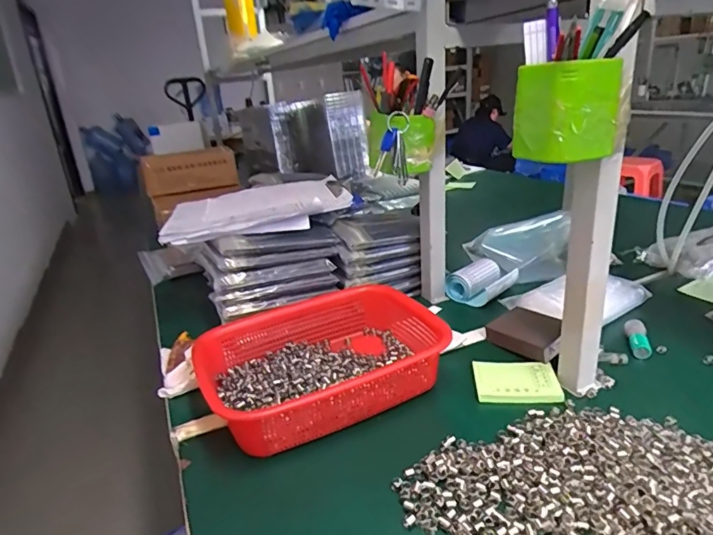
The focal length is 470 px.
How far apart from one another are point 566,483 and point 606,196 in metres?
0.277

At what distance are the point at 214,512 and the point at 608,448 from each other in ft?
1.257

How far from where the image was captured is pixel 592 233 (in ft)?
1.599

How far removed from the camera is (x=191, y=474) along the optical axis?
1.616 feet

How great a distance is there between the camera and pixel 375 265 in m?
0.793

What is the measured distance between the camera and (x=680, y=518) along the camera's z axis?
37.4 centimetres

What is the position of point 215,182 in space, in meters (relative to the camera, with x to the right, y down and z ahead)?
(-0.459, -0.276, 1.542)

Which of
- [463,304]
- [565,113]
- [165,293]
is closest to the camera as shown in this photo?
[565,113]

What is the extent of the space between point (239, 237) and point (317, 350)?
212mm

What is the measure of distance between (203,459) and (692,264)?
2.750ft

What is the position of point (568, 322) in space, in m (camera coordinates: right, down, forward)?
(0.244, 0.064, 0.548)

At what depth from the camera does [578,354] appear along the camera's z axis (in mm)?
549

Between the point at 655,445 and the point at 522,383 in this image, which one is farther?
the point at 522,383

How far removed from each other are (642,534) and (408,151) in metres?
0.510

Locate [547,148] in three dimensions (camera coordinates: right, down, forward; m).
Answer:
(0.168, -0.105, 0.417)

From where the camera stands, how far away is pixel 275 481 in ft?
1.580

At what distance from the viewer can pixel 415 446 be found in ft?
1.603

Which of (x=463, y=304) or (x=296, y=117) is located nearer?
(x=463, y=304)

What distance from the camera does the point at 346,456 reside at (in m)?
0.488

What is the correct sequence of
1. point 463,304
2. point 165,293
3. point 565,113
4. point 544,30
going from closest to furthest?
point 565,113
point 544,30
point 463,304
point 165,293

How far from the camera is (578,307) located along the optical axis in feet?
1.734

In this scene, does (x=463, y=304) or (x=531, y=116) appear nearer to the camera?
(x=531, y=116)

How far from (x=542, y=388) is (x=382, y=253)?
0.330m
